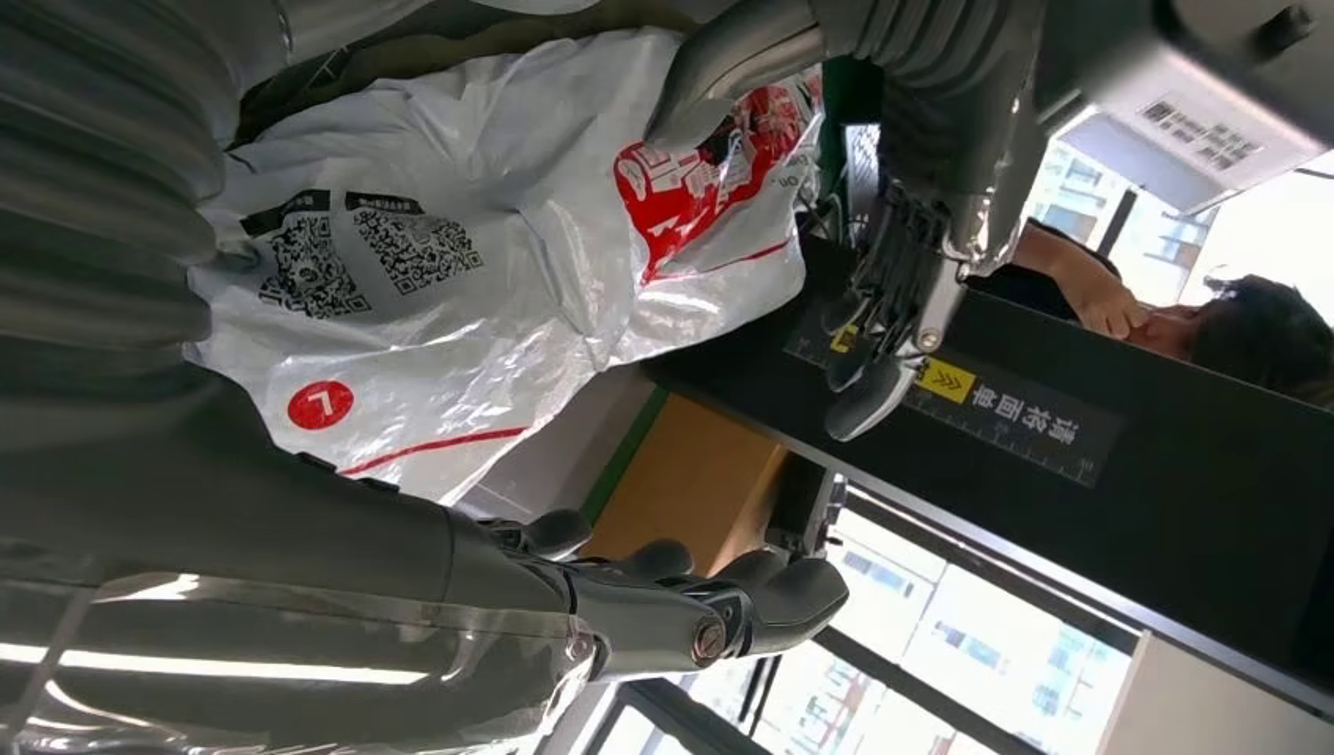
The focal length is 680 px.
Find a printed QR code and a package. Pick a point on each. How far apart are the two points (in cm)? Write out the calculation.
Printed QR code: pixel (419, 243), depth ≈ 22.5 cm
Package: pixel (479, 252), depth ≈ 23.4 cm
Difference across the image ≈ 1.7 cm
Depth difference = 23.4 - 22.5 = 0.9 cm
Total distance = sqrt(difference across the image^2 + depth difference^2) = sqrt(1.7^2 + 0.9^2) = 1.9 cm
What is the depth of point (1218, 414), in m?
0.392
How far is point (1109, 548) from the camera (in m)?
0.382
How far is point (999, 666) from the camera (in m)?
2.591
